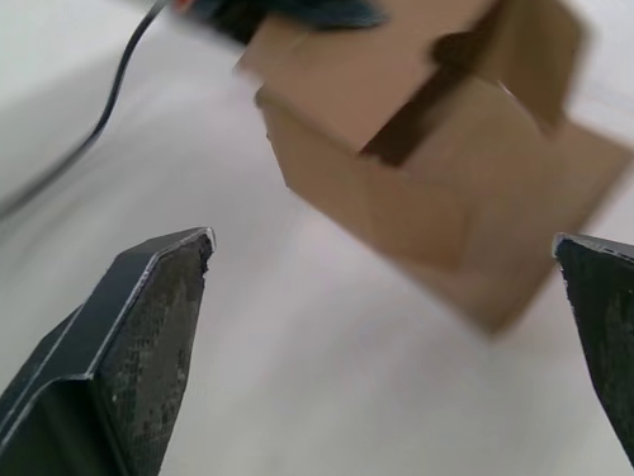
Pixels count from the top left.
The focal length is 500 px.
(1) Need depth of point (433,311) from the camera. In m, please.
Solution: 0.211 m
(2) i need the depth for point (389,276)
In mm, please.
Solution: 226 mm
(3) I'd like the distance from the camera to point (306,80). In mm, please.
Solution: 186 mm
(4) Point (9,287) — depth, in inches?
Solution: 10.7 in
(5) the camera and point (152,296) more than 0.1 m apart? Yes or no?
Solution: no
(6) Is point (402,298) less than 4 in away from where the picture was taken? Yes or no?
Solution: no
